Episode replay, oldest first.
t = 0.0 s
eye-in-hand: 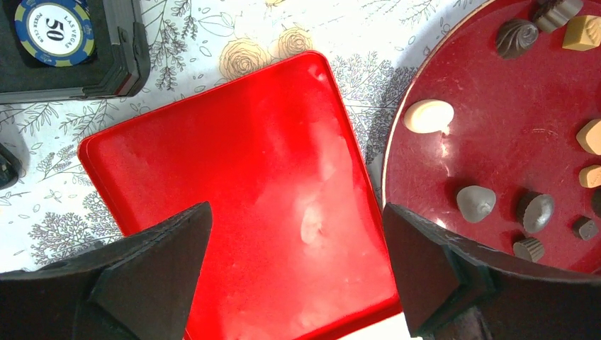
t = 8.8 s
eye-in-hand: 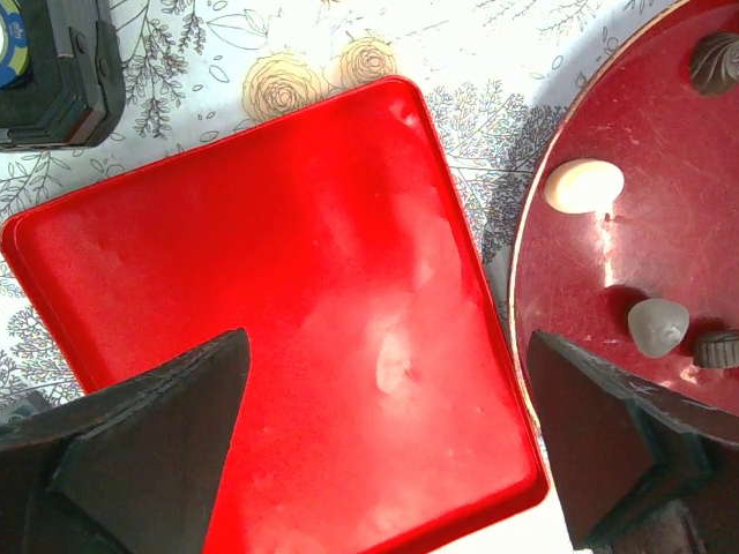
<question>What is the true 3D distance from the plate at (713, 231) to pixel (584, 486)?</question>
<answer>Roughly 22.5 cm.</answer>
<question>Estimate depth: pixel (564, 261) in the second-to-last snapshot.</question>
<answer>About 30.1 cm.</answer>
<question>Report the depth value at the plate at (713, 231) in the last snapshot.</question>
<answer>26.3 cm.</answer>
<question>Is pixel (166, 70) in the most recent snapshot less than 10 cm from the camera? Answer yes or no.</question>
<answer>no</answer>
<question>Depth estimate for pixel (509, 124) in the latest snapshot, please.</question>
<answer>24.4 cm from the camera.</answer>
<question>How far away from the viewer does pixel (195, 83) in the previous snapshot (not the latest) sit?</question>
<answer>23.2 cm.</answer>
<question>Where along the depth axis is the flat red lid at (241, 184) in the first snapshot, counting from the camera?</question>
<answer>25.2 cm or so.</answer>
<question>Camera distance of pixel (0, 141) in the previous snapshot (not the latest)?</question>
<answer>Estimated at 22.5 cm.</answer>
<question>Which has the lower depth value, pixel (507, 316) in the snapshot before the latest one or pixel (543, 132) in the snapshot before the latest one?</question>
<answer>It's pixel (507, 316) in the snapshot before the latest one.</answer>
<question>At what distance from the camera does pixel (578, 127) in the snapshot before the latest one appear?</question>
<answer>Estimated at 27.0 cm.</answer>
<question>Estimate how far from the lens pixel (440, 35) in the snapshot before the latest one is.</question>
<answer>The depth is 24.3 cm.</answer>
